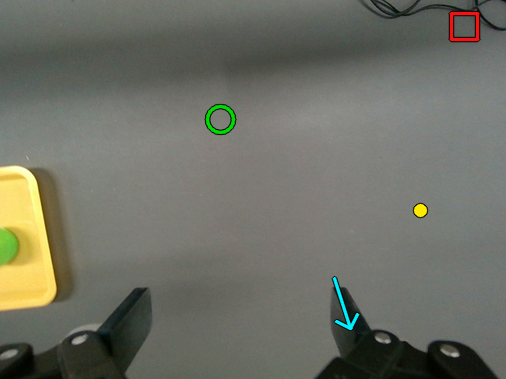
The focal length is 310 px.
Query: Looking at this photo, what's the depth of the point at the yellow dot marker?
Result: 570 millimeters
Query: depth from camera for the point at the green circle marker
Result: 556 millimeters
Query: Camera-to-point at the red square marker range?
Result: 535 millimeters
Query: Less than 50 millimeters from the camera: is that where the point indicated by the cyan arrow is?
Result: nope
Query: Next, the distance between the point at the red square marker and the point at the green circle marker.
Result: 461 millimeters
